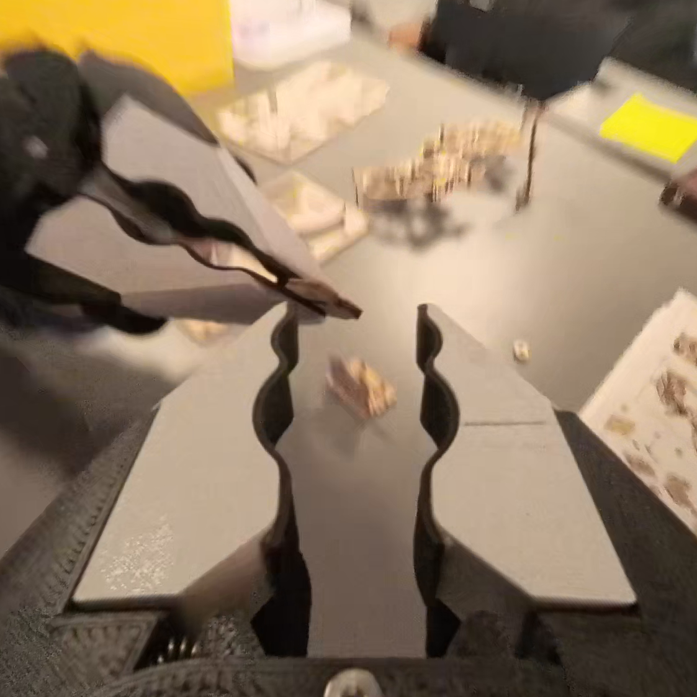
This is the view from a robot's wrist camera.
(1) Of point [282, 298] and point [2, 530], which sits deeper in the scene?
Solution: point [2, 530]
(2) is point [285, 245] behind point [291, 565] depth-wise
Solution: no
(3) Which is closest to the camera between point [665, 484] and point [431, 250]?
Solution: point [665, 484]
